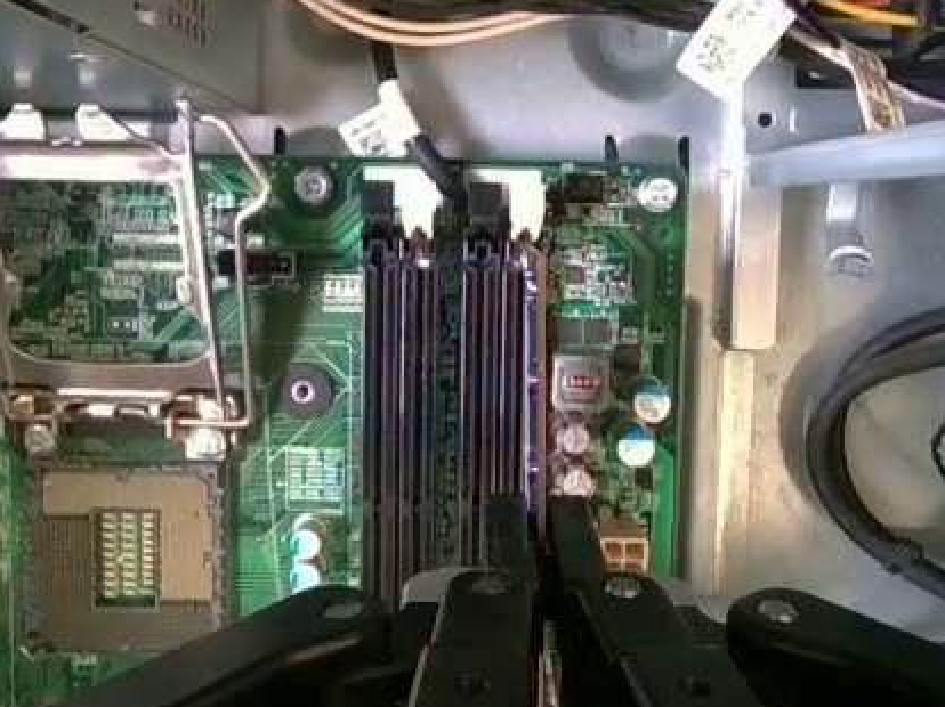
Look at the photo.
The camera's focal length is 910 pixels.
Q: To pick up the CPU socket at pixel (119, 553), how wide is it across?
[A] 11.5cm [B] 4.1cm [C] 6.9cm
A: B
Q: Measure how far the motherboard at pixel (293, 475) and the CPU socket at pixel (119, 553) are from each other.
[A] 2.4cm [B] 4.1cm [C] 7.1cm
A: B
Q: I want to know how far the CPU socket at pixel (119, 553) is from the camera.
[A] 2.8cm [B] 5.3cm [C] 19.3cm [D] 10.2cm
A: C
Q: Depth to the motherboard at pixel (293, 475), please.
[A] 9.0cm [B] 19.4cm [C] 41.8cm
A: B
